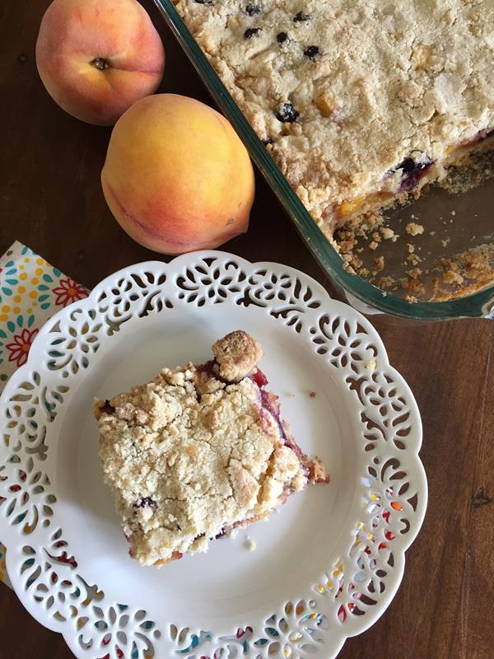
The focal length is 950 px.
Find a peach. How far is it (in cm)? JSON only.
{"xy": [177, 175], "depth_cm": 44.0}
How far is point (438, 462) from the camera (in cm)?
48.0
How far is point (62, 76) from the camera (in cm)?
45.9
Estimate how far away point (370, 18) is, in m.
0.499
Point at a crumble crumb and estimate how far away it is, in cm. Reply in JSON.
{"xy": [236, 354], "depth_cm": 44.4}
